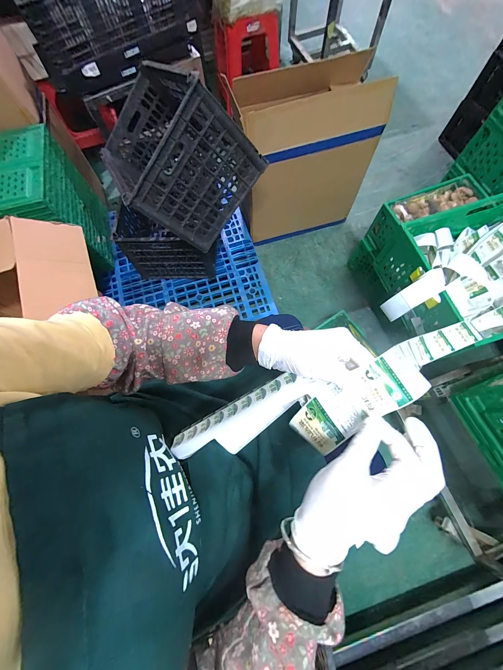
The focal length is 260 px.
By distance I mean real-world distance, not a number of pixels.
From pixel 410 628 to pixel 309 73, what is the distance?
6.605 ft

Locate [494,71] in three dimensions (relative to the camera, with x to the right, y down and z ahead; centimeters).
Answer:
(123.4, -133.3, 130.7)

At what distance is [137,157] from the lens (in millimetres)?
1182

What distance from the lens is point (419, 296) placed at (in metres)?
0.72

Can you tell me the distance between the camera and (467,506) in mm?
1069

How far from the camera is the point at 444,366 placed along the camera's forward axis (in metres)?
1.14

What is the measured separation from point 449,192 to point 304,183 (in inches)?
23.28

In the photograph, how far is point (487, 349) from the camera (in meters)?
1.06

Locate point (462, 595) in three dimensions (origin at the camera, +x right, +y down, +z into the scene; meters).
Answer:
(0.732, 0.903, 0.888)

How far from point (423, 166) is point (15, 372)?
2206 mm

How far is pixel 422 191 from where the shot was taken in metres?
1.07

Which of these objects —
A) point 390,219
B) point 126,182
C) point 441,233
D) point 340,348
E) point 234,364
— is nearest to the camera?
point 340,348

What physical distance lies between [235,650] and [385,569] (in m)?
1.10

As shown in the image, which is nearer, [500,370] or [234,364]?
[234,364]

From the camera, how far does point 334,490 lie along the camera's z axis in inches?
9.50

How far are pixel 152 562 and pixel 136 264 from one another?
119.4cm

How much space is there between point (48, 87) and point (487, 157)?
208.1 cm

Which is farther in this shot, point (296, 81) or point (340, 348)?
point (296, 81)

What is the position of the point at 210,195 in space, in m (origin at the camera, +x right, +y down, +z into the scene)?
(-0.133, -0.453, 0.839)

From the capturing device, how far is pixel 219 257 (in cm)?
131.4

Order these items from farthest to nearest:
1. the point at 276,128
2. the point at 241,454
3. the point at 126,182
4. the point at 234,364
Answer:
the point at 126,182, the point at 276,128, the point at 241,454, the point at 234,364

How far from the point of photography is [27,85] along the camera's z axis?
1015 mm

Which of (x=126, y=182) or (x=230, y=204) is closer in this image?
(x=230, y=204)
